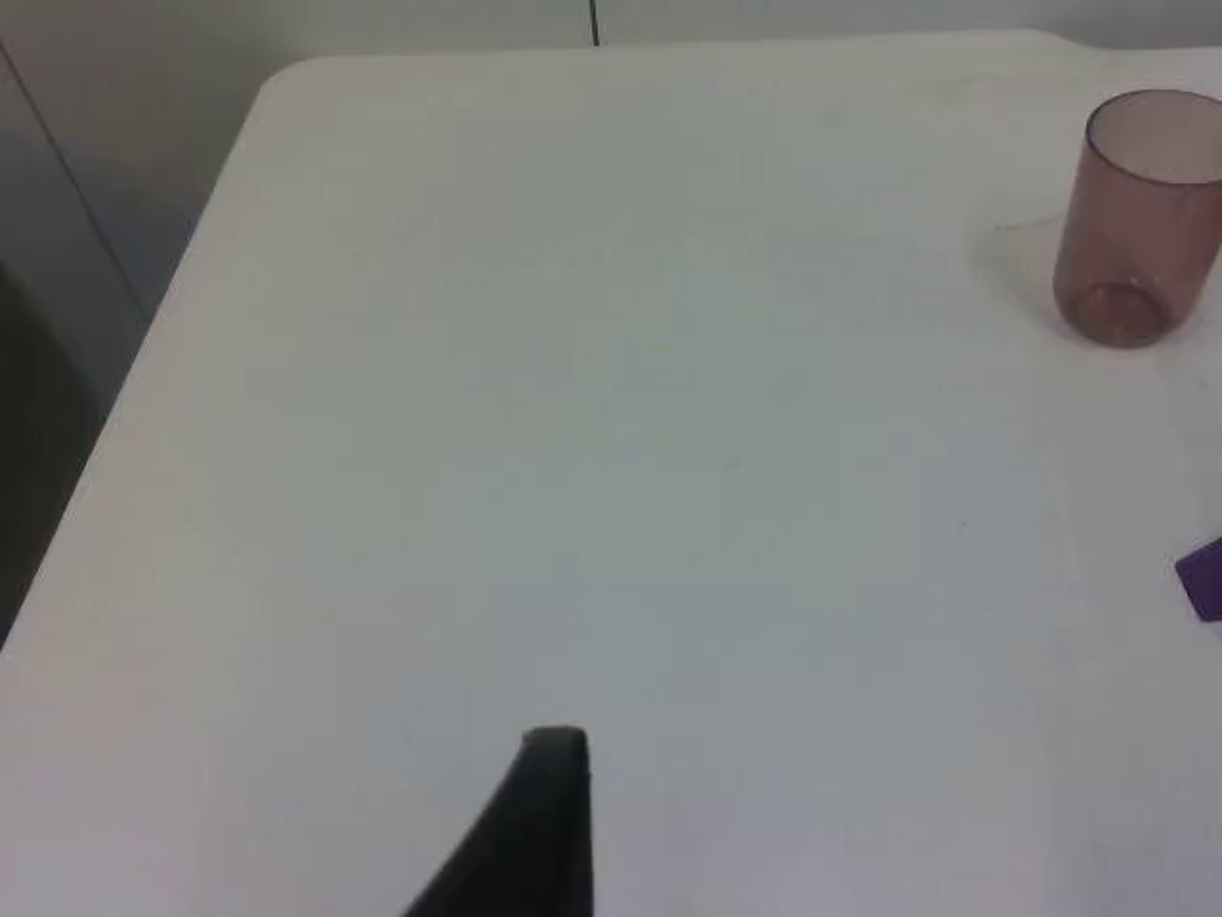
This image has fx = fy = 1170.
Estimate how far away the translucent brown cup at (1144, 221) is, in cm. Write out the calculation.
Actual span: about 11.3 cm
Edge pixels: (1117, 346), (1174, 91)
Span in the image = sqrt((1174 - 1117)^2 + (346 - 91)^2) = 261 px
Distance = focal length * actual span / span in the image = 1170 * 11.3 / 261 = 50.7 cm
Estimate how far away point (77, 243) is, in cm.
93.4
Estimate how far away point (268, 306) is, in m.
0.615
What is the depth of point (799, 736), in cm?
43.0
